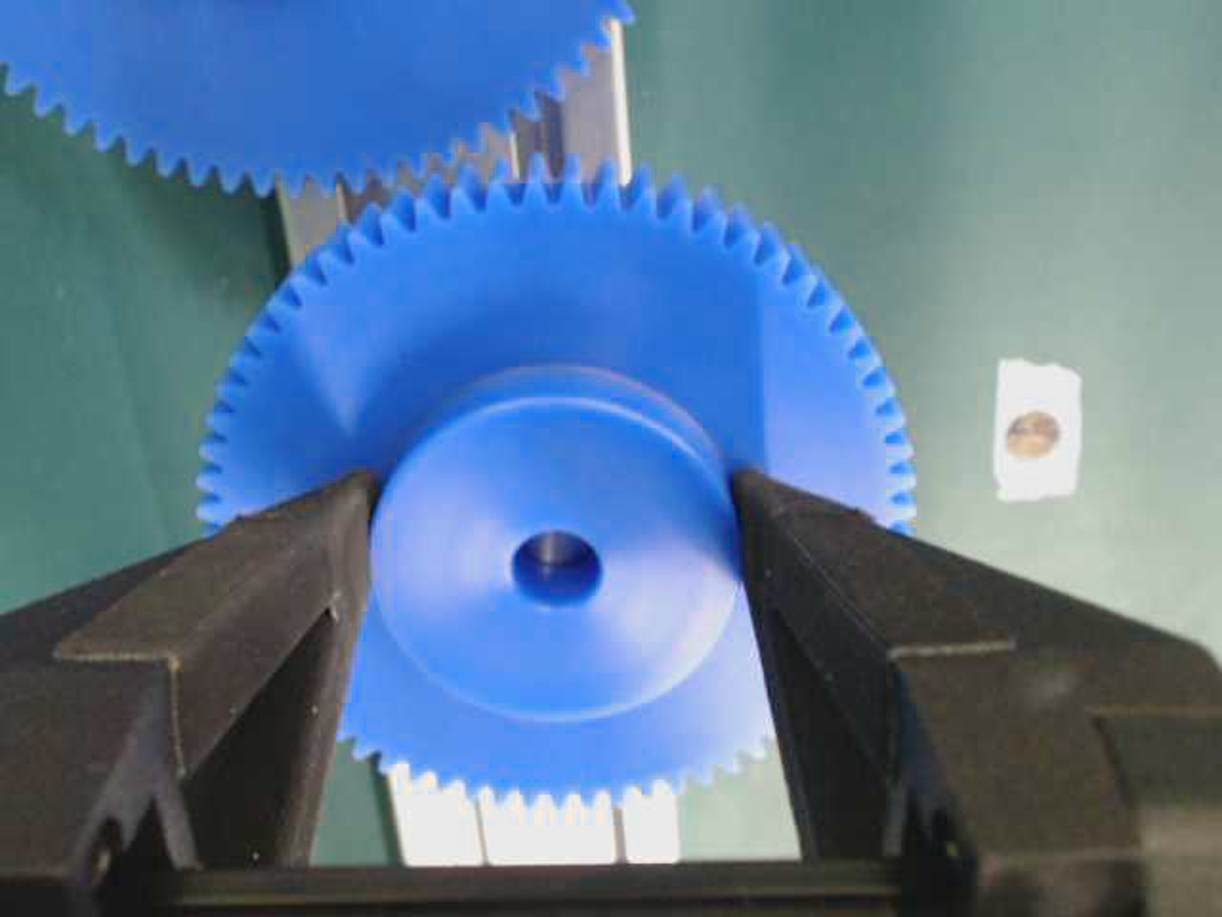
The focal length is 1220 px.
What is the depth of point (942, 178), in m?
0.237
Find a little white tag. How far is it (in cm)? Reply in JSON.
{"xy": [1041, 430], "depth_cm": 26.0}
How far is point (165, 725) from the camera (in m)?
0.096
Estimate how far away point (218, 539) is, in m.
0.136
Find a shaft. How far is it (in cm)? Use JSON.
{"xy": [552, 549], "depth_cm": 17.2}
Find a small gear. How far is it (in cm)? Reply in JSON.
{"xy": [575, 365], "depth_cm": 16.5}
